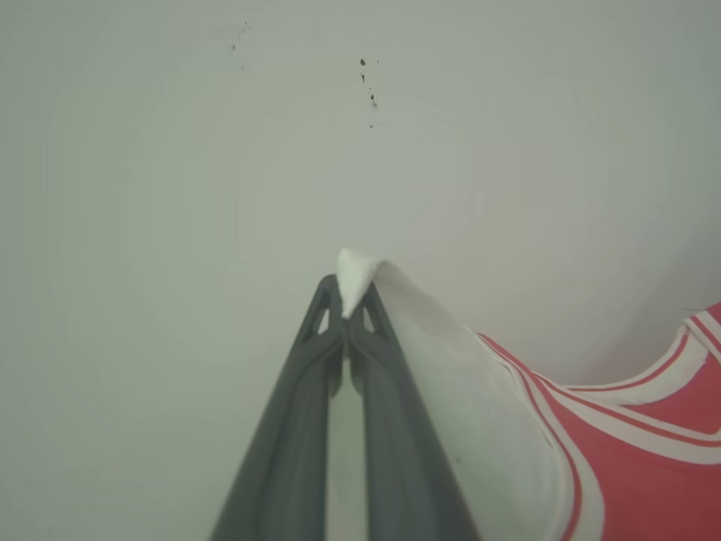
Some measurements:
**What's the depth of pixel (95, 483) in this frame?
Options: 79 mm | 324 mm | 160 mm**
324 mm

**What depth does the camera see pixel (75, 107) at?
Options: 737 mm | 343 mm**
343 mm

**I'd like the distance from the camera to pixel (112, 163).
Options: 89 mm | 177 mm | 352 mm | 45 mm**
352 mm

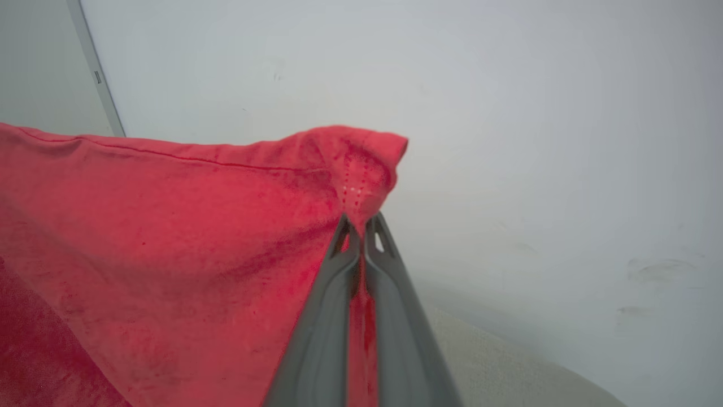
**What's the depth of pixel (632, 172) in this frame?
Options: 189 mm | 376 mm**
376 mm

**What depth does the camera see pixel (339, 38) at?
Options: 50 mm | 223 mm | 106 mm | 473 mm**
473 mm

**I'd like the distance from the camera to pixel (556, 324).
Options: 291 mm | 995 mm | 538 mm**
538 mm

